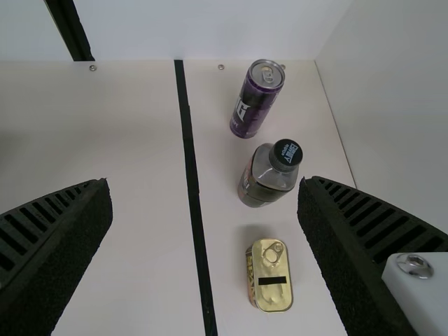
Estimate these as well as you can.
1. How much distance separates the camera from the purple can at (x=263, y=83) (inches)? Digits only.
15.6
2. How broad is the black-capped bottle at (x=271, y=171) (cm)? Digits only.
7.1
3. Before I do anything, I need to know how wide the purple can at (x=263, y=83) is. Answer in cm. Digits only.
5.3
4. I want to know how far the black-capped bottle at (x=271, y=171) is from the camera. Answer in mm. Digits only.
363
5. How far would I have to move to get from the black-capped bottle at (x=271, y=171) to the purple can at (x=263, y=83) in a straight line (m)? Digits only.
0.132
